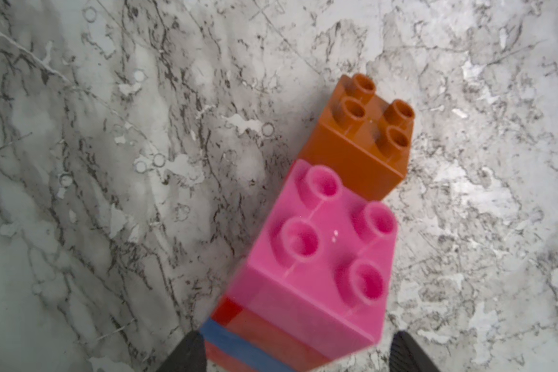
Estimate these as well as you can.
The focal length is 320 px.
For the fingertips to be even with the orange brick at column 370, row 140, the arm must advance 3 centimeters.
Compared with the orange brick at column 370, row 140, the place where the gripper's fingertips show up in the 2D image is lower.
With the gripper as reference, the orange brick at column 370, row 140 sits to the right.
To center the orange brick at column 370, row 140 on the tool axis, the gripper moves 2 centimeters right and 5 centimeters up.
